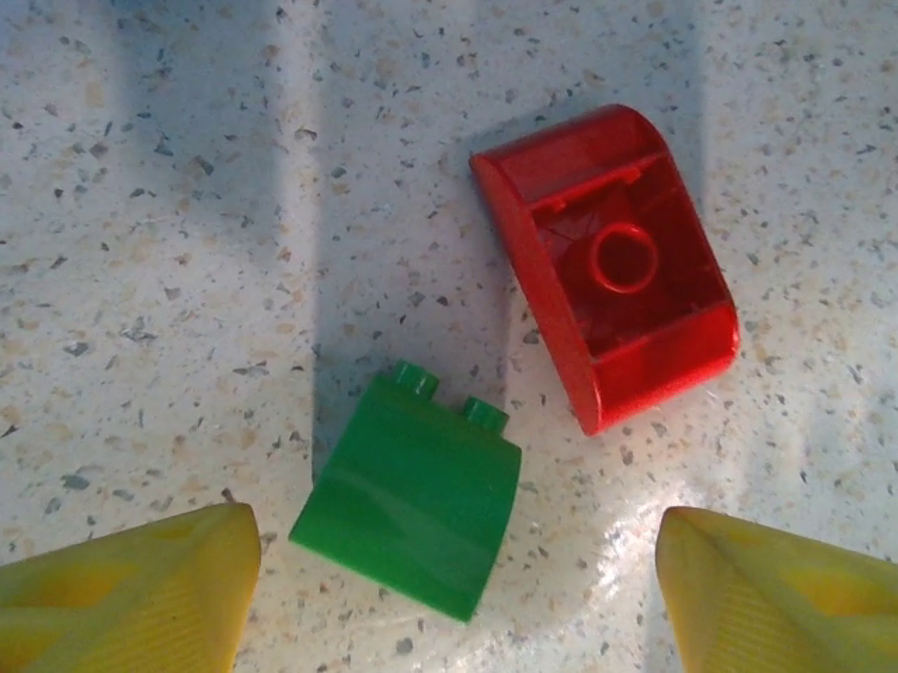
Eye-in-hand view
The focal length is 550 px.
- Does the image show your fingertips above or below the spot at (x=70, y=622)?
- Above
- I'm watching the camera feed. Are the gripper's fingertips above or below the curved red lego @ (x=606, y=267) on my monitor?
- Below
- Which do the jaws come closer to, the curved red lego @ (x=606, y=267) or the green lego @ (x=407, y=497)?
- The green lego
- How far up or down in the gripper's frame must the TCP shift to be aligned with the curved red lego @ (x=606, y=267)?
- Up: 0.038 m
